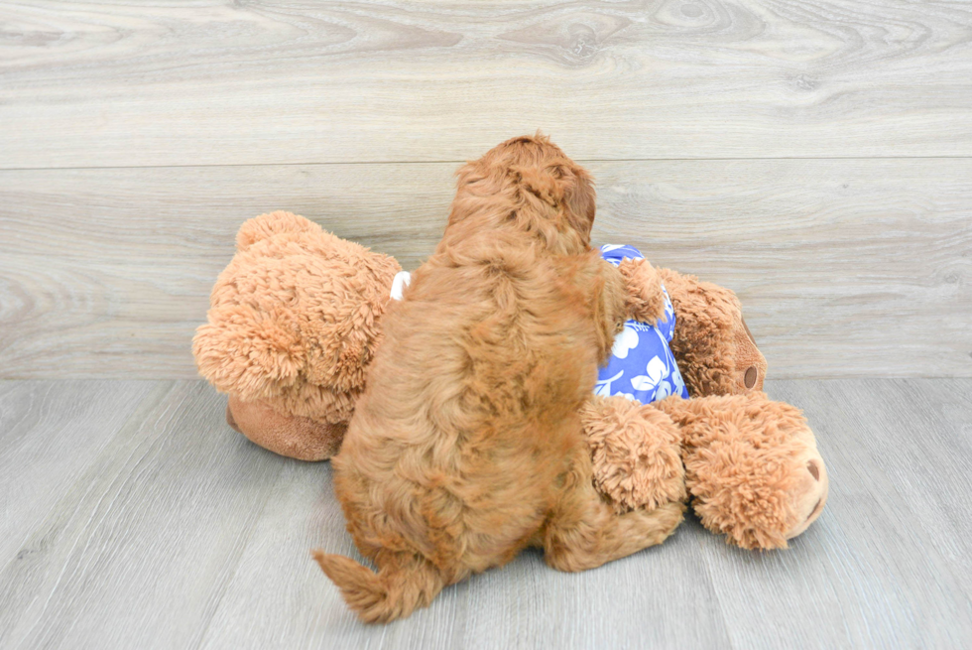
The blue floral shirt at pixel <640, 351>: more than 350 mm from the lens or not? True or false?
True.
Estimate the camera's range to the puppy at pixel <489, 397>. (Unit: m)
Approx. 0.489 m.
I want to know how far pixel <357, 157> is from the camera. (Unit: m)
Approx. 0.667 m.
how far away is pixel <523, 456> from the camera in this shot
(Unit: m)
Approx. 0.495 m.
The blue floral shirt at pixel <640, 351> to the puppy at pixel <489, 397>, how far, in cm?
Approx. 13.0 cm.
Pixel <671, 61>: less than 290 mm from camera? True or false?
False.
